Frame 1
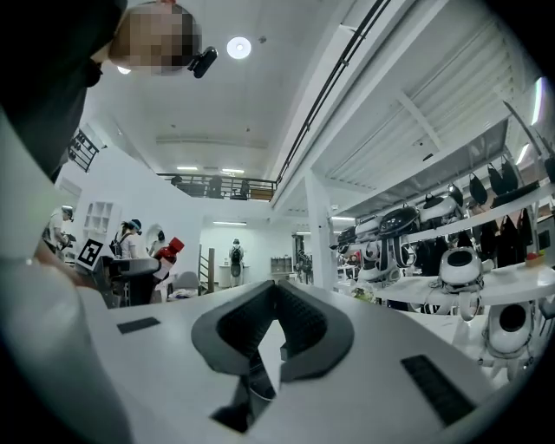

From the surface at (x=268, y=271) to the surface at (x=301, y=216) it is seven feet.
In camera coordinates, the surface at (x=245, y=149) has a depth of seventeen feet.
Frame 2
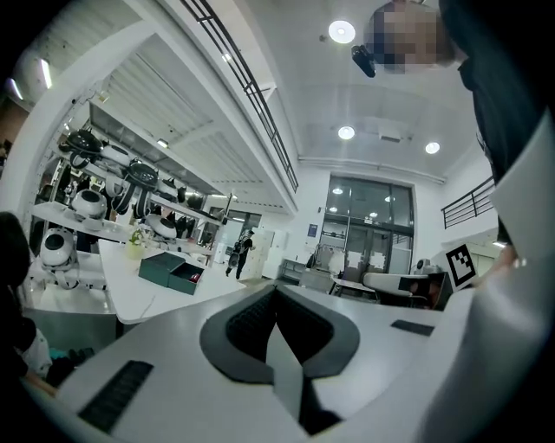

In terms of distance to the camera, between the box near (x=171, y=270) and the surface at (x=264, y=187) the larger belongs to the surface at (x=264, y=187).
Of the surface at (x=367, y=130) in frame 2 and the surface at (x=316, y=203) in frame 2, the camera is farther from the surface at (x=316, y=203) in frame 2.
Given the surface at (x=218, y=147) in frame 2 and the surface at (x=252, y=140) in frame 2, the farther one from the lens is the surface at (x=218, y=147) in frame 2.
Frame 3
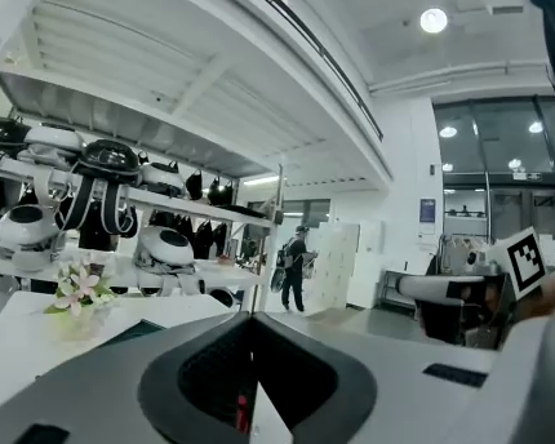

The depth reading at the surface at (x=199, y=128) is three feet.
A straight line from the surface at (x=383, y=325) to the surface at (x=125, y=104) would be twelve feet long.
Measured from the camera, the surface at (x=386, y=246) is twelve feet away.
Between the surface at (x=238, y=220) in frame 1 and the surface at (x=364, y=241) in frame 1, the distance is fifteen feet.
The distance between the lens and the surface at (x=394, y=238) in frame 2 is twelve feet.
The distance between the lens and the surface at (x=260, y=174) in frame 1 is twenty-two feet.
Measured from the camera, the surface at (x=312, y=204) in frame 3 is seventeen feet away.
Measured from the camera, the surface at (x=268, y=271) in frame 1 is fifteen feet away.
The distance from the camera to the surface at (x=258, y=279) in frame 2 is thirteen feet.
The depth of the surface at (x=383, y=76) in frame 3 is twelve feet.
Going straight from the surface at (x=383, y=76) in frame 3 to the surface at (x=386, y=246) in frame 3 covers twelve feet.
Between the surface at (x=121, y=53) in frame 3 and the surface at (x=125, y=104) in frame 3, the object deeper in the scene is the surface at (x=121, y=53) in frame 3.
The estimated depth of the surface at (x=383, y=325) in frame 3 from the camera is eight feet.
